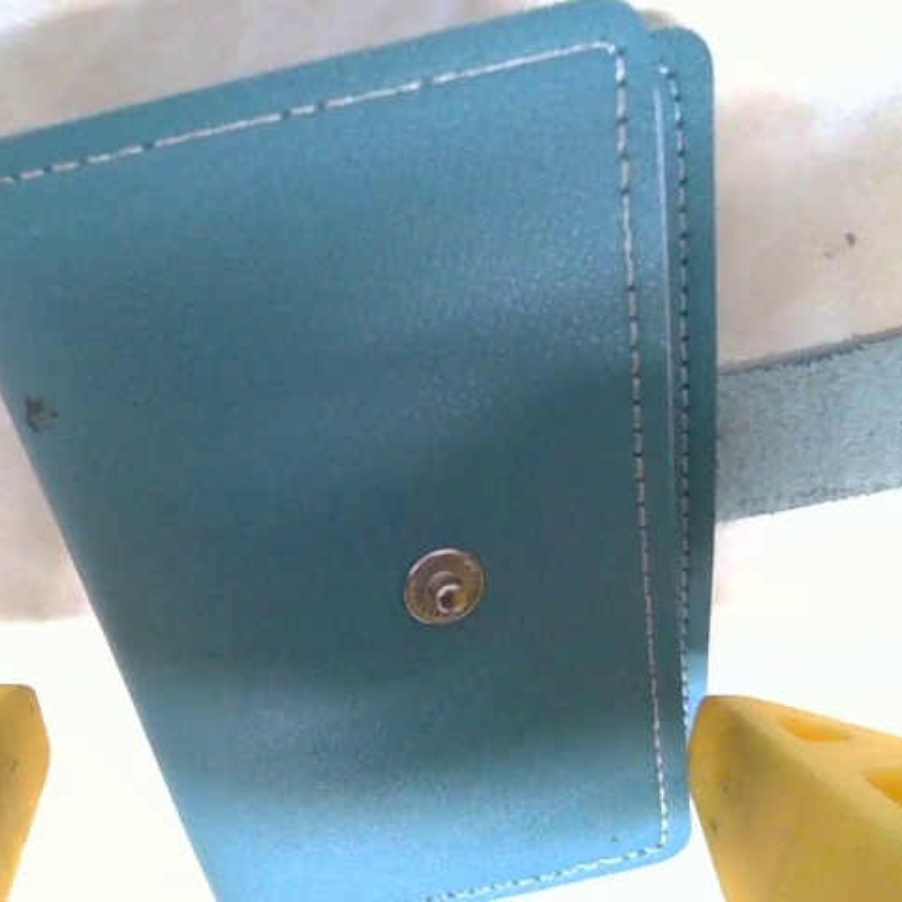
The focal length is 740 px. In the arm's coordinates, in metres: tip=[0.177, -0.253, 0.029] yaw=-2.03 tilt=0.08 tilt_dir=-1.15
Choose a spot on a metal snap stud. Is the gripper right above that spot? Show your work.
Metal snap stud: pixel (444, 587)
Where the gripper would land: (367, 727)
Error right in the image ≈ 0.008 m
Error up in the image ≈ 0.024 m
Image right, in the arm's axes = (cos(yaw), sin(yaw)) = (cos(-2.03), sin(-2.03)) = (-0.443, -0.896)
Image up, in the arm's axes = (-sin(yaw), cos(yaw)) = (0.896, -0.443)
Move = error right * image right + error up * image up = 0.008 * (-0.443, -0.896) + 0.024 * (0.896, -0.443) = (0.018, -0.018) m
Goal = tip + move = (0.177, -0.253) + (0.018, -0.018) = (0.195, -0.271) m
Distance to move = sqrt(0.018^2 + (-0.018)^2) = 0.025 m
Lined up (within 0.02 m)? 0.025 >= 0.02, so no
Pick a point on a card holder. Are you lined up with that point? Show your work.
Card holder: pixel (337, 472)
Where the gripper would land: (367, 727)
Error right in the image ≈ -0.003 m
Error up in the image ≈ 0.038 m
Image right, in the arm's axes = (cos(yaw), sin(yaw)) = (cos(-2.03), sin(-2.03)) = (-0.443, -0.896)
Image up, in the arm's axes = (-sin(yaw), cos(yaw)) = (0.896, -0.443)
Move = error right * image right + error up * image up = -0.003 * (-0.443, -0.896) + 0.038 * (0.896, -0.443) = (0.035, -0.014) m
Goal = tip + move = (0.177, -0.253) + (0.035, -0.014) = (0.212, -0.267) m
Distance to move = sqrt(0.035^2 + (-0.014)^2) = 0.038 m
Lined up (within 0.02 m)? 0.038 >= 0.02, so no
